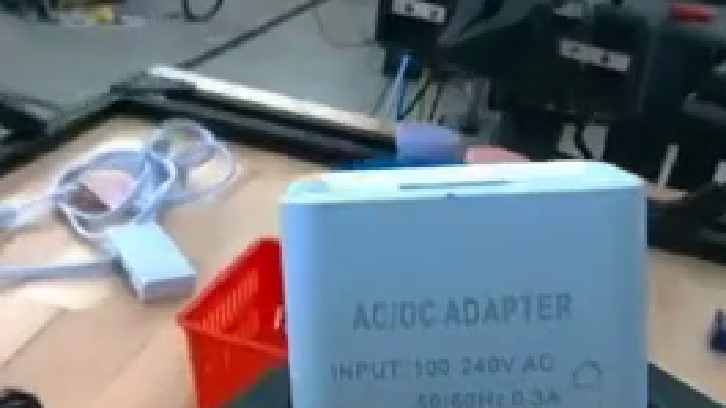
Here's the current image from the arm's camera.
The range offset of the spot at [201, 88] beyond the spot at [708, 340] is two hundred fifty-eight millimetres.
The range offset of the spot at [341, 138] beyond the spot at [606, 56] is two hundred ninety-five millimetres.
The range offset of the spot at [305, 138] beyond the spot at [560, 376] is seven hundred twenty-nine millimetres.
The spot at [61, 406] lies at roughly four hundred twenty-two millimetres from the camera.
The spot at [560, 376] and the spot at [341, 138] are seven hundred fifty-five millimetres apart.
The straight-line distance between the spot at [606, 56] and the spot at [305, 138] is three hundred forty-one millimetres.
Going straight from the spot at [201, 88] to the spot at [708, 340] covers five hundred sixteen millimetres.
